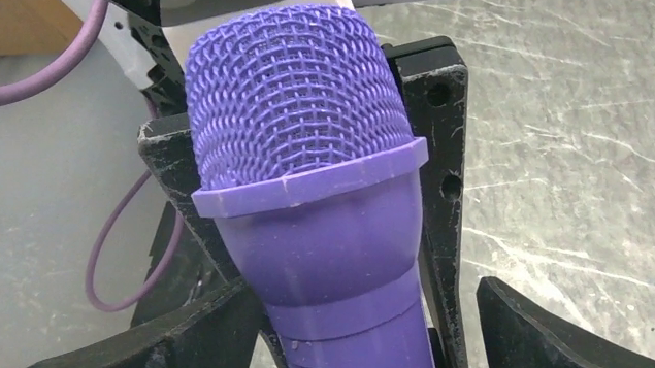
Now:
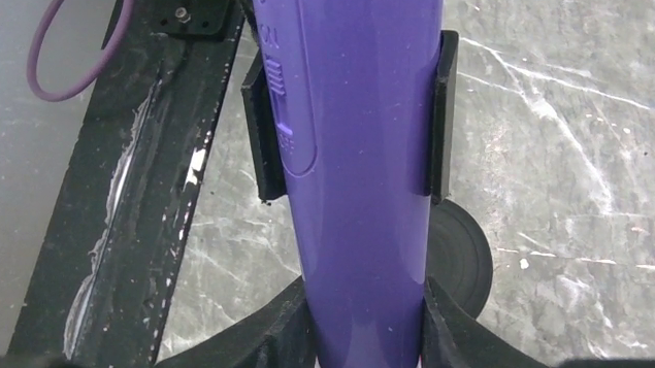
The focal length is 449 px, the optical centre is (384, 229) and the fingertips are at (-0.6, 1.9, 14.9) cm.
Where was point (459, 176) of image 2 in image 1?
[479, 363]
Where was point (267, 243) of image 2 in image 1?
out of view
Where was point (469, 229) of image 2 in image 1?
out of view
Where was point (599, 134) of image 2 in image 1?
[605, 312]
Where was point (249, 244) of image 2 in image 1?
out of view
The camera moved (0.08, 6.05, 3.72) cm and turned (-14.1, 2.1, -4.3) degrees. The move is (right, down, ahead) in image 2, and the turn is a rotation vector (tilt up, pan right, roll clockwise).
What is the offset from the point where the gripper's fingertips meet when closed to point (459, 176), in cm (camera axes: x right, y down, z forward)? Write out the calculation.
Same point in image 1: (479, 363)
Lens distortion: small
With the camera's turn undone = (479, 363) rotated by (14.1, -2.1, 4.3) degrees = (452, 254)
Parallax in y = 254 - 176 = 78 px
Pixels from centre = 254 - 229 = 25 px
Depth = (focal length * move down - pixels from centre * move ahead) / parallax = (449 * 6.05 - 25 * 3.72) / 78 = (2716.45 - 93) / 78 = 2623.45 / 78 = 33.6 cm
Right of the camera = (x - centre x) * depth / focal length = (459 - 384) * 33.6 / 449 = 5.6 cm
Down from the camera = (y - centre y) * depth / focal length = (176 - 229) * 33.6 / 449 = -4.0 cm
From the fingertips = (right, down, depth) - fingertips = (5.6, -4.0, 33.6) - (-0.6, 1.9, 14.9) = (6.2, -5.9, 18.7) cm
Would closing now pinch that exact spot? no
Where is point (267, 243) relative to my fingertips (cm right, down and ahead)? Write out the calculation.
Same point in image 1: out of view, so can't triangulate
Depth by eye ~ 34.1 cm
Right of the camera = (x - centre x) * depth / focal length = (267 - 384) * 34.1 / 449 = -8.9 cm
Down from the camera = (y - centre y) * depth / focal length = (243 - 229) * 34.1 / 449 = 1.1 cm
From the fingertips = (right, down, depth) - fingertips = (-8.9, 1.1, 34.1) - (-0.6, 1.9, 14.9) = (-8.3, -0.8, 19.2) cm
Would closing now pinch that exact spot? no
